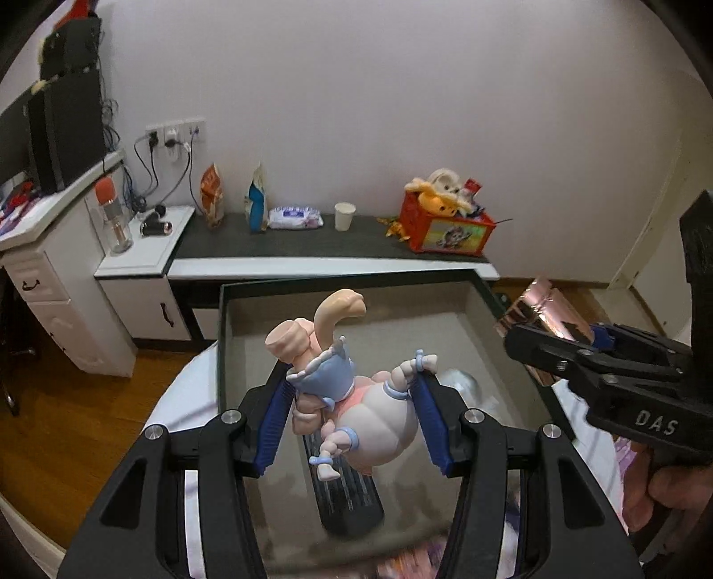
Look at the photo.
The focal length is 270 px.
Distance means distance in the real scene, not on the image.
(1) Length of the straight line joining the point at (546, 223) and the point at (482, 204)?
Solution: I get 54.5 cm.
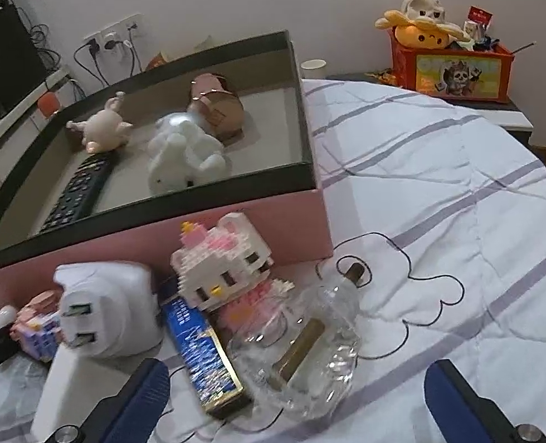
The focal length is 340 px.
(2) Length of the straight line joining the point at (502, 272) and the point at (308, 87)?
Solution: I get 25.4 cm.
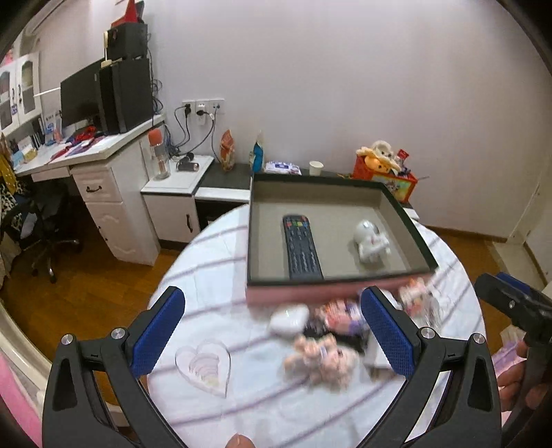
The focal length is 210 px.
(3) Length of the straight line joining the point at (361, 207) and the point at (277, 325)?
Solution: I get 31.4 cm.
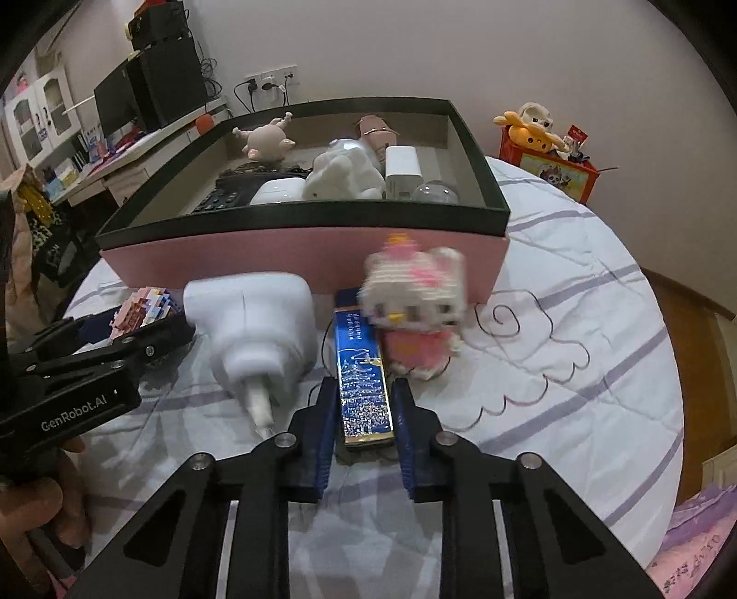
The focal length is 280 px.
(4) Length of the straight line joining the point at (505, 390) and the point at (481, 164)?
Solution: I get 12.3 cm.
